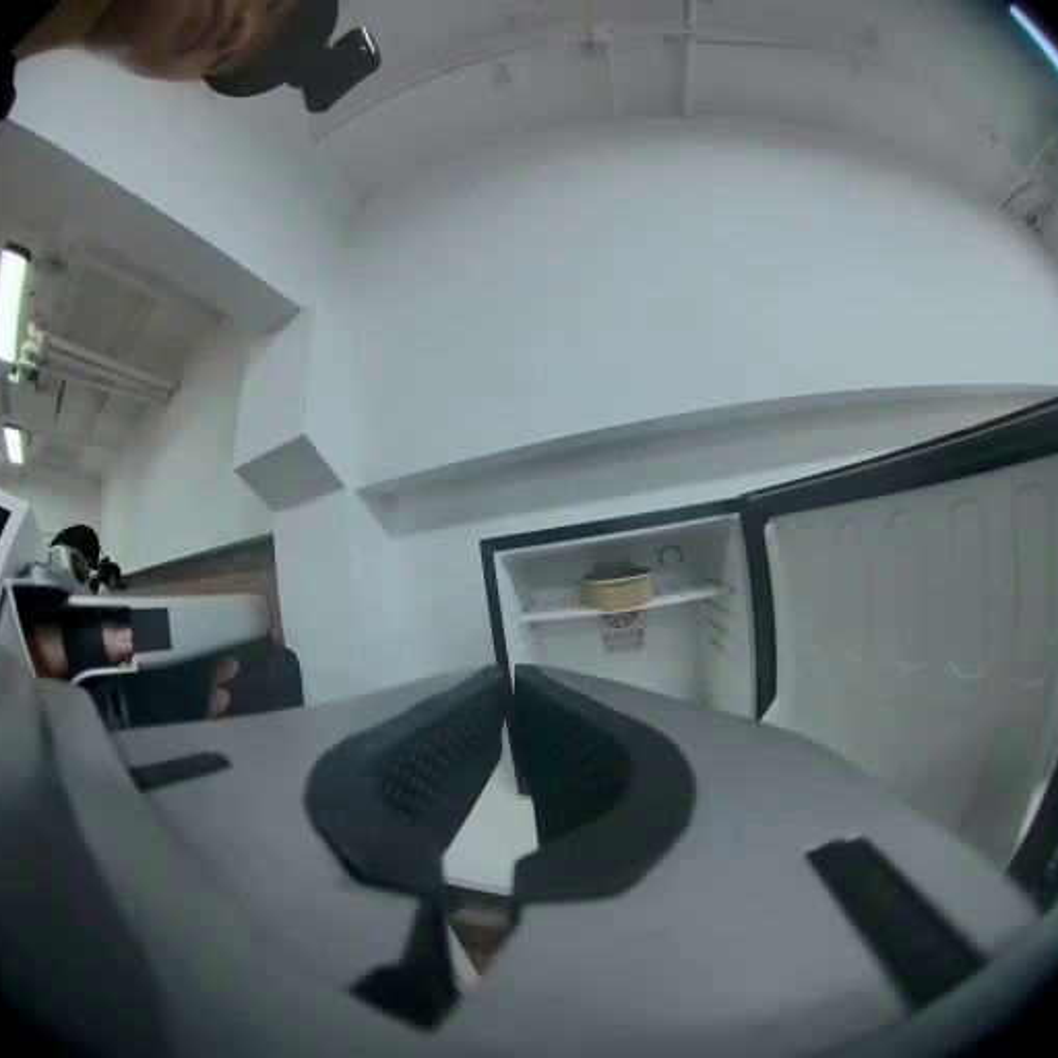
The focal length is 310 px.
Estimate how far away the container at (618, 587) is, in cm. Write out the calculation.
Real size: about 11.3 cm
Edge pixels: (581, 590), (651, 582)
Size in pixels = sqrt((651 - 581)^2 + (590 - 582)^2) = 70 px
Depth = focal length * real size / size in pixels = 310 * 11.3 / 70 = 50.0 cm
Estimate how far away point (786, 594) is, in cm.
30.1
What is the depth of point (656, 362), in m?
0.705
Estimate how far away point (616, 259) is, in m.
0.746
